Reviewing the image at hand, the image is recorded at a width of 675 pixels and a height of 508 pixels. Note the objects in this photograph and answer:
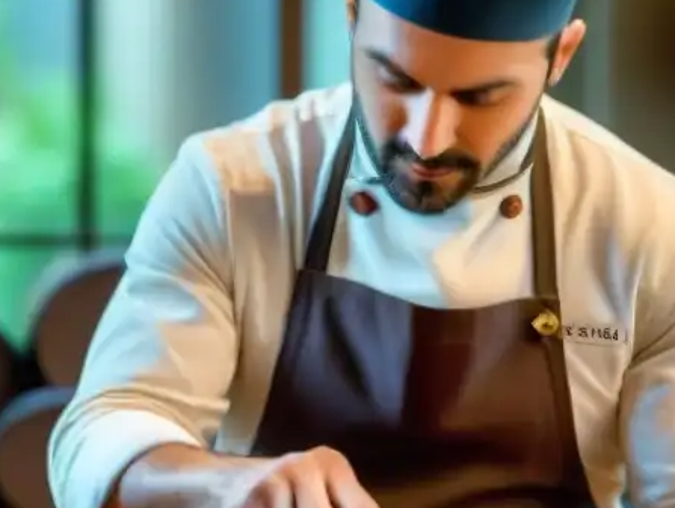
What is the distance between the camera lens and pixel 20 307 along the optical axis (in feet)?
15.5

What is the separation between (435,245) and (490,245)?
62mm

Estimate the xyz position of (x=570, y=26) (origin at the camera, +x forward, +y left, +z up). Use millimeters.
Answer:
(2639, -250, 244)

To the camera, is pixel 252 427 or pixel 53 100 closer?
pixel 252 427

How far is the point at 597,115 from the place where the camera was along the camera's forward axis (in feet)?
15.3

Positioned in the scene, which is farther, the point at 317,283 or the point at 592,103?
the point at 592,103

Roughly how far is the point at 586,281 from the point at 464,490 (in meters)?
0.27

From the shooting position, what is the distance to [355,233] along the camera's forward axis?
2.76m

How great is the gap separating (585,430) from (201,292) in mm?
454

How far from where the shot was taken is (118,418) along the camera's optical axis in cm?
256

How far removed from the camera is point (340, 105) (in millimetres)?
2836

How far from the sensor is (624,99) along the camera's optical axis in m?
4.62

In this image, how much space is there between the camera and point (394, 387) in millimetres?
2697

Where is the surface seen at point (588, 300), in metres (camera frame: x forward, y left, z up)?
(2.70, -0.28, -0.05)

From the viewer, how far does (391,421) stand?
270 centimetres

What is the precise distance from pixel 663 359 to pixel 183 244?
544 mm

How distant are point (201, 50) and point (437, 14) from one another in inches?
92.1

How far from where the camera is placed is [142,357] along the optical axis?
8.62 feet

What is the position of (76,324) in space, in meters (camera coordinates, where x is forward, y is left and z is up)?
(4.33, 0.46, -0.12)

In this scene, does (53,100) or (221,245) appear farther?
(53,100)
